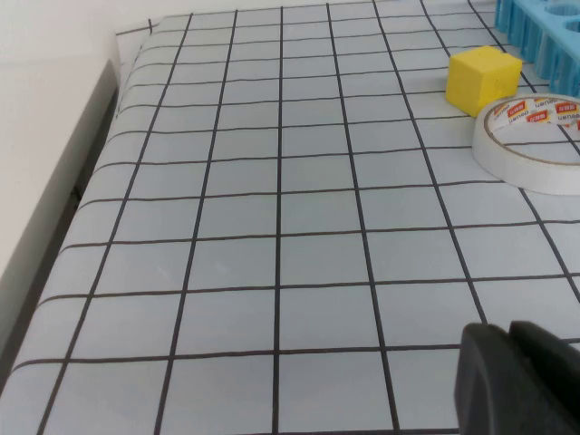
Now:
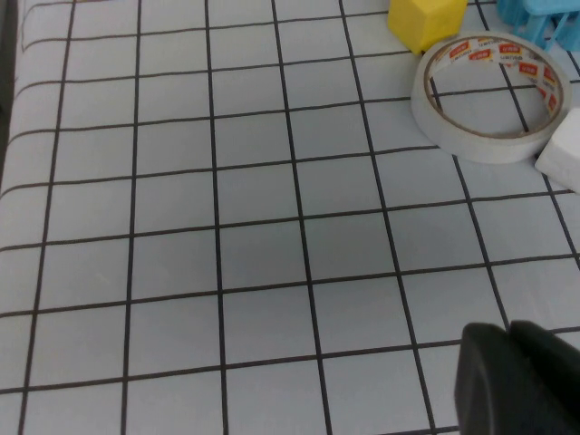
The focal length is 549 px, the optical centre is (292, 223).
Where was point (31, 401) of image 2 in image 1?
[70, 372]
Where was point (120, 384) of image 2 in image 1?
[165, 362]
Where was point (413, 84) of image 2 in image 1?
[474, 134]
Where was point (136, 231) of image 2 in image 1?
[199, 237]
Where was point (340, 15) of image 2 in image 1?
[400, 93]
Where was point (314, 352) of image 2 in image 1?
[377, 344]
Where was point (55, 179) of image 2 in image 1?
[129, 197]
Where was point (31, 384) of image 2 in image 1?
[73, 356]
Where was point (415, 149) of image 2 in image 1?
[479, 183]
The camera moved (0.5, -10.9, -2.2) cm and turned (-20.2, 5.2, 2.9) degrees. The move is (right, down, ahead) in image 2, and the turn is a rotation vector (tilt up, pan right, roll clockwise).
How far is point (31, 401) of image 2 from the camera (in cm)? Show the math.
Same point in image 1: (70, 372)
Lens distortion: small
With the camera's turn undone = (70, 372) rotated by (20.2, -5.2, -2.9) degrees = (22, 189)
Disparity in y = 189 − 401 = -212 px
Pixels from centre = 189 − 223 = -34 px
Depth = (focal length × move down − pixels from centre × move ahead) / disparity = (549 × (-10.9) − (-34) × (-2.2)) / (-212) = (-5984.1 − 74.8) / (-212) = -6058.9 / (-212) = 28.6 cm
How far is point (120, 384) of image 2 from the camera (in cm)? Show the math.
Same point in image 1: (165, 362)
Lens distortion: small
With the camera's turn undone = (165, 362) rotated by (20.2, -5.2, -2.9) degrees = (117, 174)
Disparity in y = 174 − 384 = -210 px
Pixels from centre = 174 − 223 = -49 px
Depth = (focal length × move down − pixels from centre × move ahead) / disparity = (549 × (-10.9) − (-49) × (-2.2)) / (-210) = (-5984.1 − 107.8) / (-210) = -6091.9 / (-210) = 29.0 cm
